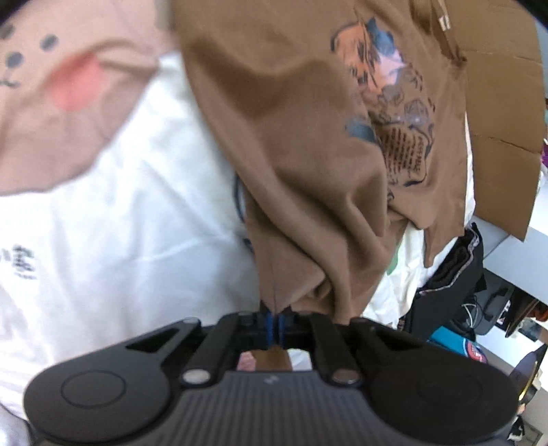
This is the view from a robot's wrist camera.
farther-by point (333, 340) vs point (163, 434): 4.0 cm.
nearer of point (450, 156) and point (189, 182): Point (189, 182).
camera-to-point (109, 239) distance: 13.1 cm.
camera depth of point (283, 156): 16.8 cm.
point (239, 318) depth from viewpoint: 9.8 cm.
